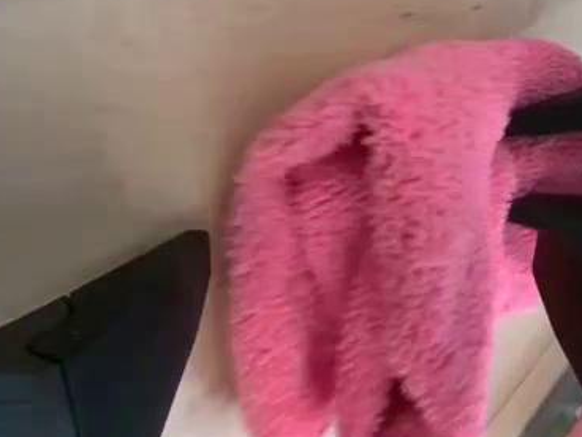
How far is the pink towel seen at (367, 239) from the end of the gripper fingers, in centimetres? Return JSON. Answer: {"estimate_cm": 0.5}
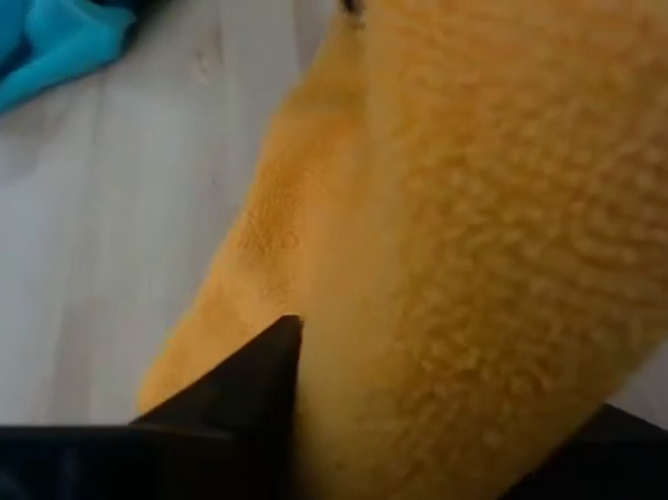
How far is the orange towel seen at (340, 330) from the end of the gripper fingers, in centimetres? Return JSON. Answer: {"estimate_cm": 3.7}
